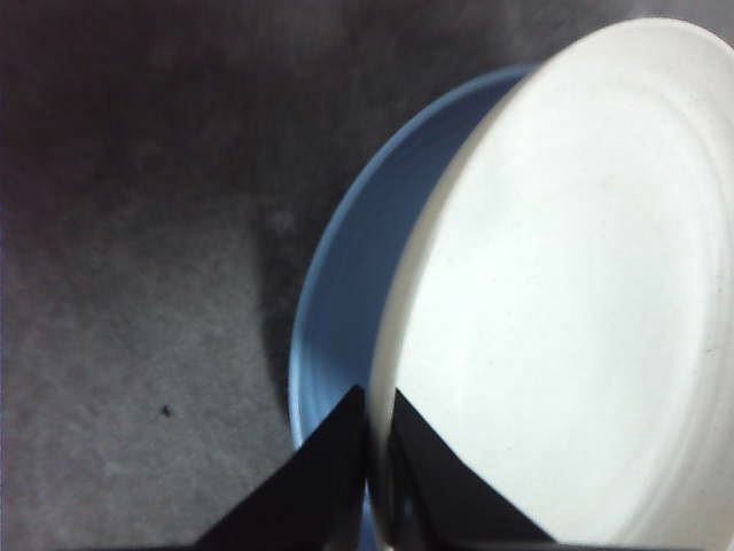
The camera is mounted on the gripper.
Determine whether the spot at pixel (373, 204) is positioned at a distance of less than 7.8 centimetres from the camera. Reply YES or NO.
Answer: NO
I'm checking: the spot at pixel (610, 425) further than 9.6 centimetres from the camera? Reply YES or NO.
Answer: YES
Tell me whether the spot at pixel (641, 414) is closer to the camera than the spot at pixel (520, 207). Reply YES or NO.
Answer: NO
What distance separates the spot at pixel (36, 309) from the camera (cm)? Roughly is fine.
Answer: 14 centimetres
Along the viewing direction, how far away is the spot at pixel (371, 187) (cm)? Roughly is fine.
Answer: 18 centimetres
